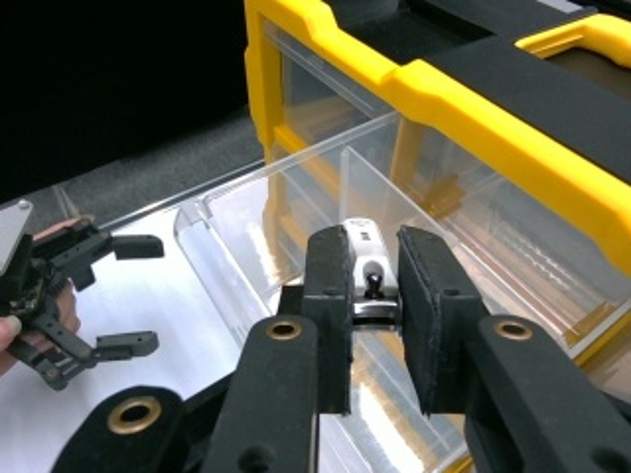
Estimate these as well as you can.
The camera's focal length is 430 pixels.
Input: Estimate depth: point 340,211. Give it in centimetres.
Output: 21.4cm
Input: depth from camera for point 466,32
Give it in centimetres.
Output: 21.6cm
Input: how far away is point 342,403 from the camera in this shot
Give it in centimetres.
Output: 8.2cm
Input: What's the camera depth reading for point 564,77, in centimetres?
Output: 17.7cm
